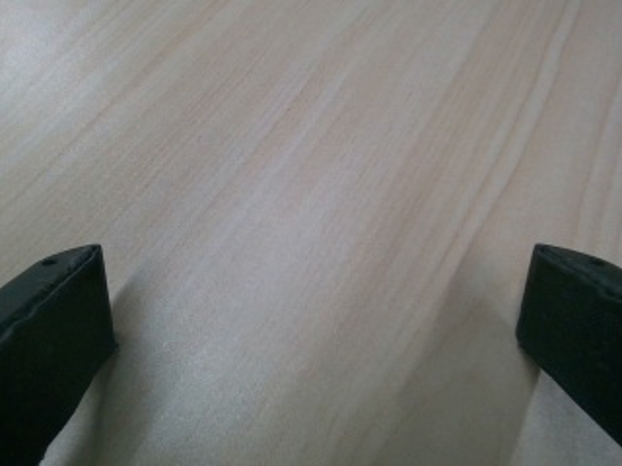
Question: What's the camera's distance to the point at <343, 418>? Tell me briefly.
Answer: Somewhere near 9 cm.

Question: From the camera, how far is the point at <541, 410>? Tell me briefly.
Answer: Maybe 10 cm.

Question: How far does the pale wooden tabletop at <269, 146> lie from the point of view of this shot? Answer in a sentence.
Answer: The depth is 13 cm.

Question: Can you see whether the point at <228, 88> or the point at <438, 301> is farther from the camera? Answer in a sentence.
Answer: That's the point at <228, 88>.

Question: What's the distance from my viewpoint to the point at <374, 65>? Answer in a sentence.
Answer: It's 15 cm away.

